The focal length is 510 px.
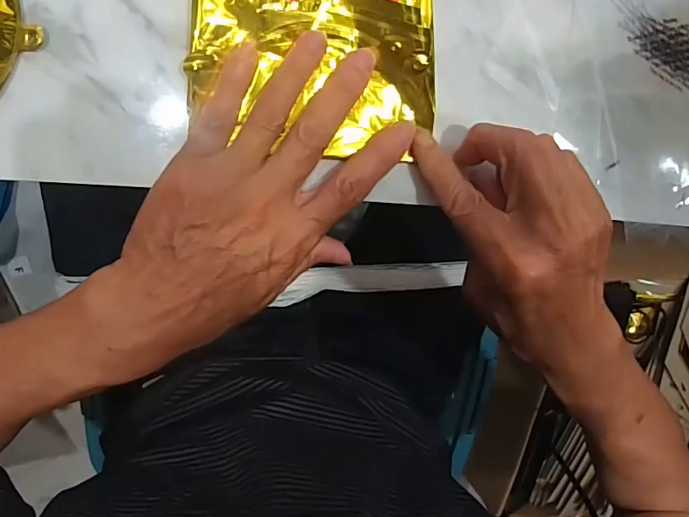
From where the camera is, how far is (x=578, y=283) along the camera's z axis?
0.243 m

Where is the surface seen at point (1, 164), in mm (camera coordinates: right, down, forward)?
(-190, -51, 231)

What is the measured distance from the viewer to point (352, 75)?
0.250m

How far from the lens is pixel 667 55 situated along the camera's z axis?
0.297m

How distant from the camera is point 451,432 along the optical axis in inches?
26.67

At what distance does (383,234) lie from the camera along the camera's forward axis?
0.554 m

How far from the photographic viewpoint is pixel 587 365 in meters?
0.276

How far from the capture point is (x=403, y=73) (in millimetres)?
257

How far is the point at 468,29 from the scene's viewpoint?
0.873 ft

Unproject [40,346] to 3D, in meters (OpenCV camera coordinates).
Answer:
(-0.158, 0.051, 0.230)

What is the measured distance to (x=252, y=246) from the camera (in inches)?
9.51

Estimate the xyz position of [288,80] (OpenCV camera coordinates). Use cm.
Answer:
(-2.6, -9.0, 24.3)

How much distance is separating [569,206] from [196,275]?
0.189 metres
